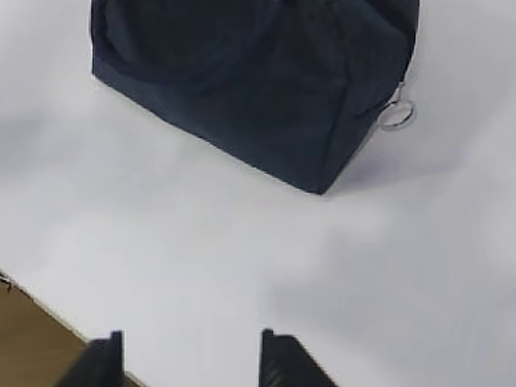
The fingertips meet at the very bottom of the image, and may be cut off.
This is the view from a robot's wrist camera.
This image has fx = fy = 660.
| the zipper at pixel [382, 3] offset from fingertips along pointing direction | 34.8 cm |
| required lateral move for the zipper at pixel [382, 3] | Right |
